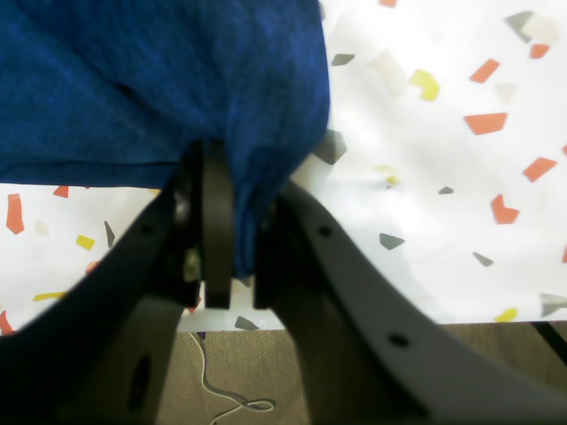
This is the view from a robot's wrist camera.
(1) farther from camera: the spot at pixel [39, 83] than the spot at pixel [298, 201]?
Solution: yes
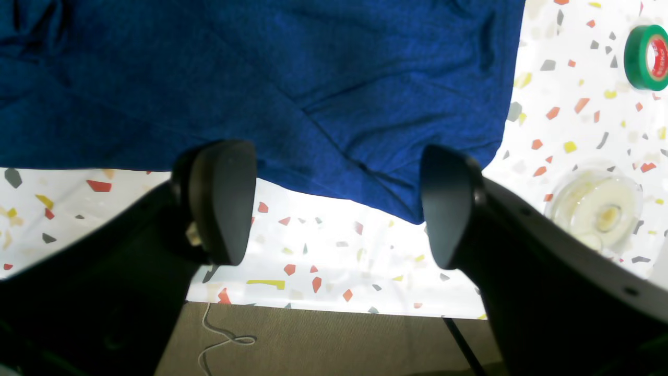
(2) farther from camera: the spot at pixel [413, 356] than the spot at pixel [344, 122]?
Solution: yes
